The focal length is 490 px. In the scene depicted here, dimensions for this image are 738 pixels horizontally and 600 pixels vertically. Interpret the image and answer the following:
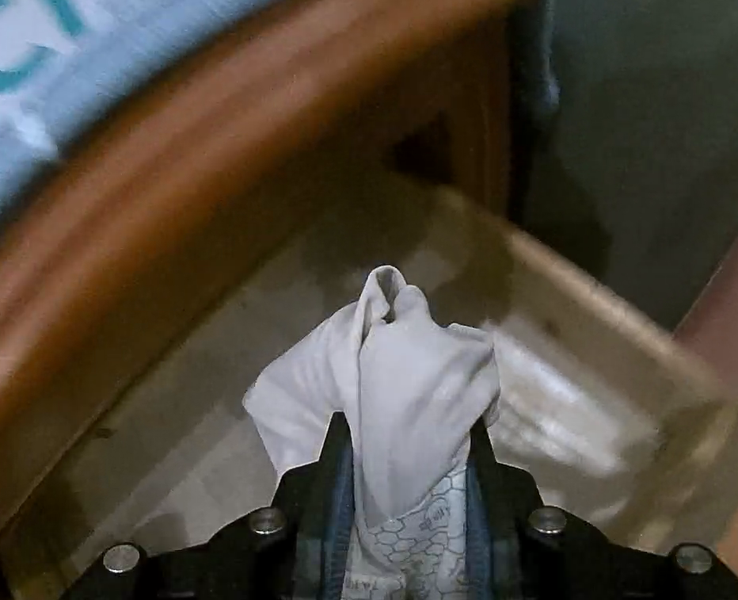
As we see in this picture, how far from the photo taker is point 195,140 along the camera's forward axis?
0.116m

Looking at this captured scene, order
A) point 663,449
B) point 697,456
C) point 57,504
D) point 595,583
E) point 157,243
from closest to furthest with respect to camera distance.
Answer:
1. point 595,583
2. point 157,243
3. point 697,456
4. point 663,449
5. point 57,504

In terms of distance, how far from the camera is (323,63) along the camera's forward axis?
0.417ft

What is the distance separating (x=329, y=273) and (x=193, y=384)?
0.128 metres

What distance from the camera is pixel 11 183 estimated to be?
96mm

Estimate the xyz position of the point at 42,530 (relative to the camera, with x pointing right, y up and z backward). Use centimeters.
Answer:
(-23.7, -16.1, -26.2)

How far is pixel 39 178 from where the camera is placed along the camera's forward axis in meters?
0.102

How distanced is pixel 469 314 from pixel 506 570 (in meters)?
0.248

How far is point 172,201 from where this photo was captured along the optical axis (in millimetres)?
119

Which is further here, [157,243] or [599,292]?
[599,292]

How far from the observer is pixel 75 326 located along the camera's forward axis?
115 mm

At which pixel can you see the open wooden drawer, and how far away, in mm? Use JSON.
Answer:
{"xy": [610, 312], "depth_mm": 236}

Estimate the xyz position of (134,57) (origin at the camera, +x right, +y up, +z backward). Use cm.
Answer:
(-6.2, 6.2, -10.5)

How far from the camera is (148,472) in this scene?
12.21 inches

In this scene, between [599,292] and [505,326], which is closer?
[599,292]

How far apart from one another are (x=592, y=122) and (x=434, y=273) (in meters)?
0.182

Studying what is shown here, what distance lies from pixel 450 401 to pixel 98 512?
32.2 cm

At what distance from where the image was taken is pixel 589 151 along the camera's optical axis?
0.370 meters
